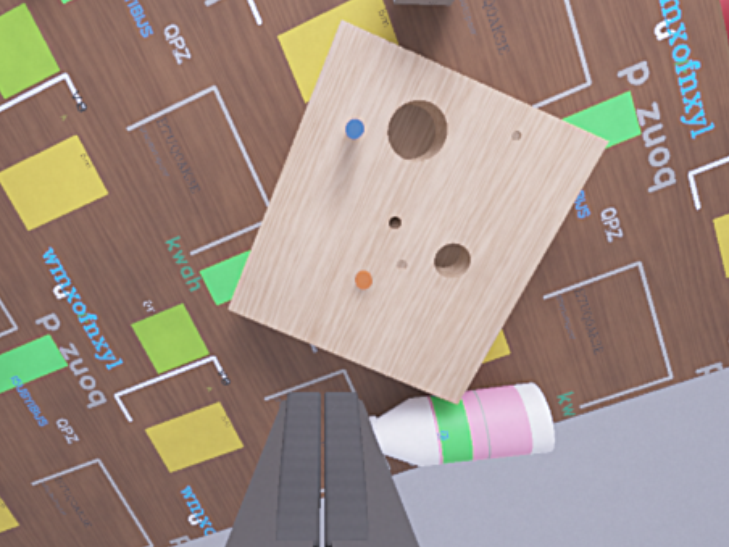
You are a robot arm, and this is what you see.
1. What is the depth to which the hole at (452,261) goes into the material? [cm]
2.6
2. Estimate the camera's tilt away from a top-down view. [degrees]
16
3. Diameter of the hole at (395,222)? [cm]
0.8
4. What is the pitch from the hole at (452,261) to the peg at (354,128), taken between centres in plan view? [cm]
10.1
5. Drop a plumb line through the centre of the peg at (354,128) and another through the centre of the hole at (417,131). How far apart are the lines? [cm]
3.7
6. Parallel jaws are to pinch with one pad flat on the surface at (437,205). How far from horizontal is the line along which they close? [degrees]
90
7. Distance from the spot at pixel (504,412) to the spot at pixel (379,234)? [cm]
16.4
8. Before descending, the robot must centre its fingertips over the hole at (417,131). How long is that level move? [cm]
8.1
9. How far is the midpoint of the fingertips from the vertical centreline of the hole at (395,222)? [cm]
3.7
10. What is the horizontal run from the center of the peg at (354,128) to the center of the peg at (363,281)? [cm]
9.2
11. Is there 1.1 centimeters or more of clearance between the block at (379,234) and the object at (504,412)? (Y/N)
Y.
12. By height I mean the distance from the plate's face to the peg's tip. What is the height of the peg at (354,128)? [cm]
3.5
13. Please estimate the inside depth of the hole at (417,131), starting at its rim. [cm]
3.8
